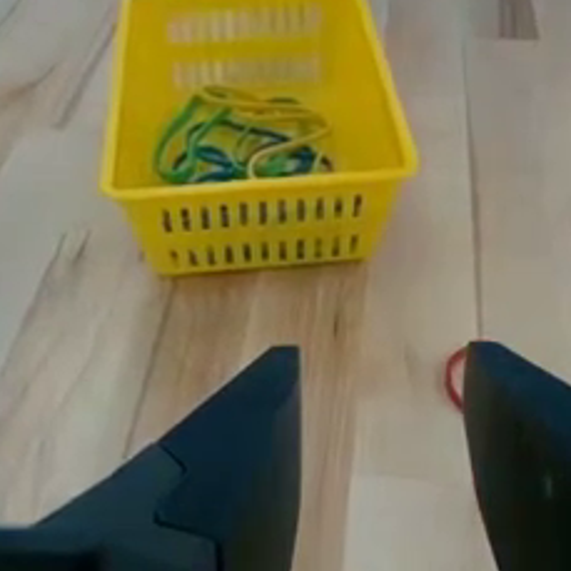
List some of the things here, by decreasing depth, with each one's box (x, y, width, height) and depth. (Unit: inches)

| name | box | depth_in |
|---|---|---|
| yellow string | [194, 85, 138, 92] | 15.5 |
| green string | [155, 95, 179, 90] | 14.8 |

